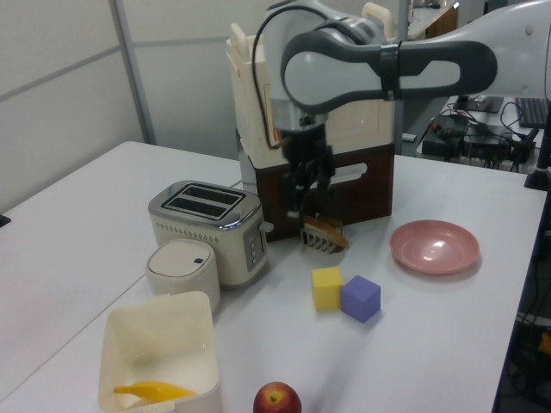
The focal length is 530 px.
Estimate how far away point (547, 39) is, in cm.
56.1
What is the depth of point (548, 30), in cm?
56.0
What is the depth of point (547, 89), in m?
0.587
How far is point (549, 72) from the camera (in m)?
0.571
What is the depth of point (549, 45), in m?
0.560
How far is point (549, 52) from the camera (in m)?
0.561
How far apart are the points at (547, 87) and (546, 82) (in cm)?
0.8
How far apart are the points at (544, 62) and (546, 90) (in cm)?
3.7
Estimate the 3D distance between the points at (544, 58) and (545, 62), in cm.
0.4
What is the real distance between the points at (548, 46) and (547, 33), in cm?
1.5
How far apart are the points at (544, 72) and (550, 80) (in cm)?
1.2
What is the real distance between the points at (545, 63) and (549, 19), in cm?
4.6
